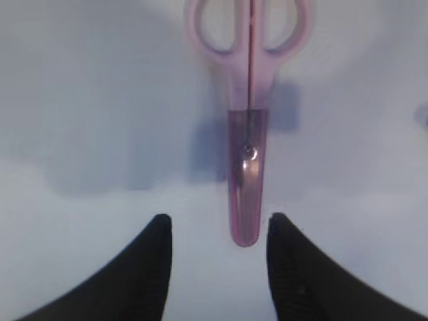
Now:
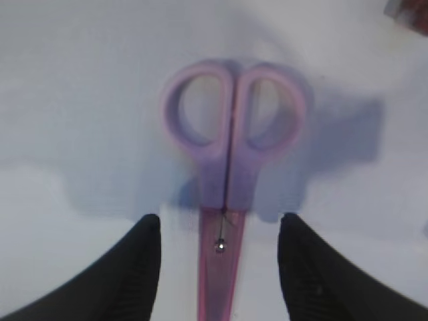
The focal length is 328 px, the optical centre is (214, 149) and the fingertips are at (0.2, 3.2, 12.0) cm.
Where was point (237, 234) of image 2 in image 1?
[261, 136]
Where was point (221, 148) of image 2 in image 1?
[243, 54]
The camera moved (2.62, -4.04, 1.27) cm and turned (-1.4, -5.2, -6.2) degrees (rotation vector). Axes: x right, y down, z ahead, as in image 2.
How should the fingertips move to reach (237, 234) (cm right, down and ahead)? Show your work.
Same point in image 1: (261, 136)
Lens distortion: small
Corrected for the turn = (261, 136) rotated by (1.4, 5.2, 6.2) degrees = (293, 135)
Parallax in y = 135 − 234 = -99 px
Pixels from centre = 135 − 149 = -14 px
Depth = (focal length × move down − pixels from centre × move ahead) ÷ parallax = (328 × (-4.04) − (-14) × 1.27) ÷ (-99) = (-1325.12 − (-17.78)) ÷ (-99) = -1307.34 ÷ (-99) = 13.2 cm
Right of the camera = (x − centre x) × depth ÷ focal length = (237 − 214) × 13.2 ÷ 328 = 0.9 cm
Down from the camera = (y − centre y) × depth ÷ focal length = (234 − 149) × 13.2 ÷ 328 = 3.4 cm
From the fingertips = (right, down, depth) − fingertips = (0.9, 3.4, 13.2) − (0.2, 3.2, 12.0) = (0.7, 0.2, 1.2) cm
Would the fingertips close on that exact spot? maybe
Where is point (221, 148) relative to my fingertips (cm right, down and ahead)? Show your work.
Same point in image 1: (243, 54)
Lens distortion: small
Corrected for the turn = (243, 54) rotated by (1.4, 5.2, 6.2) degrees = (284, 49)
Parallax in y = 49 − 148 = -99 px
Pixels from centre = 49 − 149 = -100 px
Depth = (focal length × move down − pixels from centre × move ahead) ÷ parallax = (328 × (-4.04) − (-100) × 1.27) ÷ (-99) = (-1325.12 − (-127)) ÷ (-99) = -1198.12 ÷ (-99) = 12.1 cm
Right of the camera = (x − centre x) × depth ÷ focal length = (221 − 214) × 12.1 ÷ 328 = 0.3 cm
Down from the camera = (y − centre y) × depth ÷ focal length = (148 − 149) × 12.1 ÷ 328 = 0.0 cm
From the fingertips = (right, down, depth) − fingertips = (0.3, 0.0, 12.1) − (0.2, 3.2, 12.0) = (0.1, -3.2, 0.1) cm
Would the fingertips close on that exact spot? no
